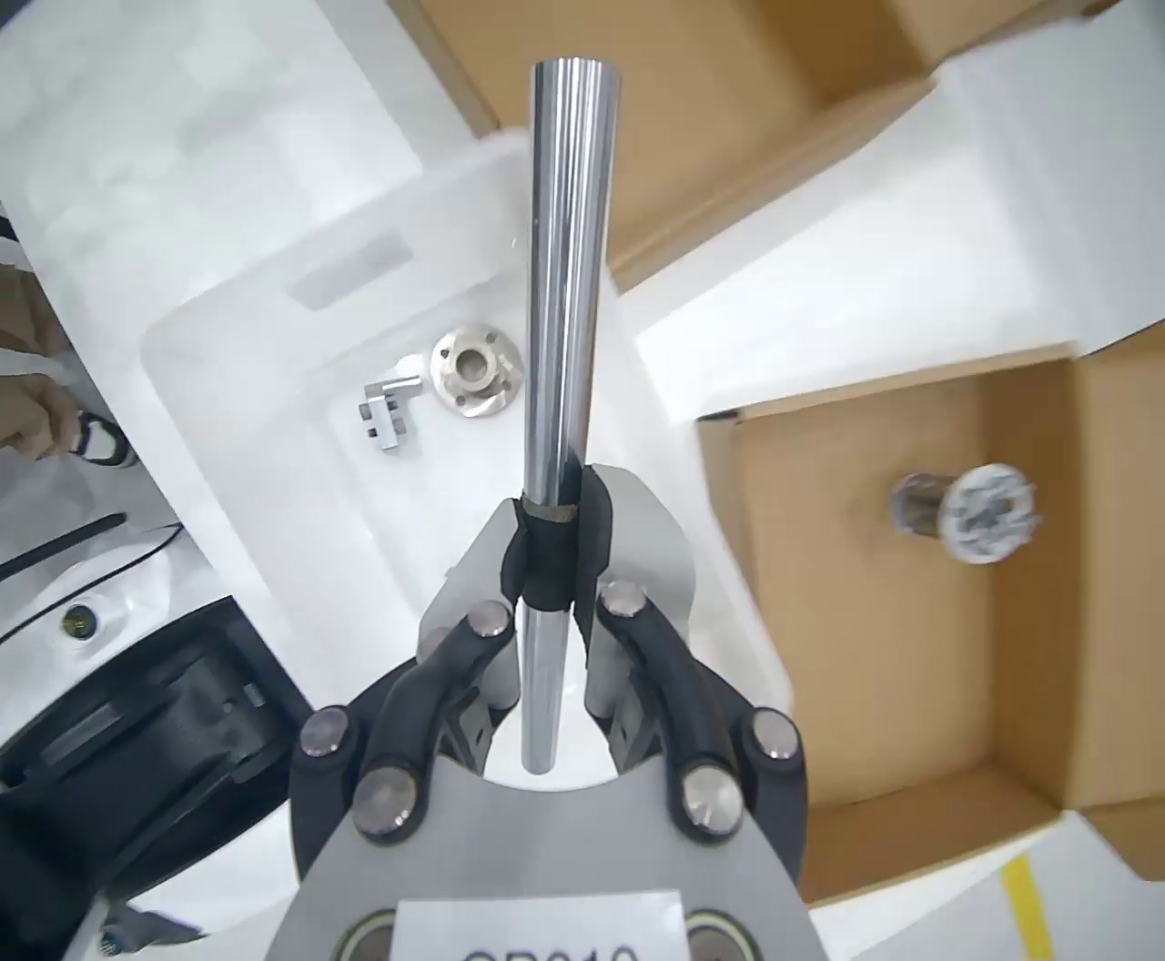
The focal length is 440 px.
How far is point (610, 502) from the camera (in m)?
0.104
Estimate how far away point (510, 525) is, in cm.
11.5
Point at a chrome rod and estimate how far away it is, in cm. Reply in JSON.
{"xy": [576, 95], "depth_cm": 7.8}
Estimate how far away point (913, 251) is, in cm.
28.4
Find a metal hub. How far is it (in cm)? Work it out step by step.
Pixel: (475, 365)
Endpoints: (467, 326), (485, 415)
Size in pixels = √((485 − 467)² + (415 − 326)²) = 91 px
Actual size ≈ 5.7 cm
Distance = focal length × actual size / size in pixels = 440 × 5.7 / 91 = 27.6 cm
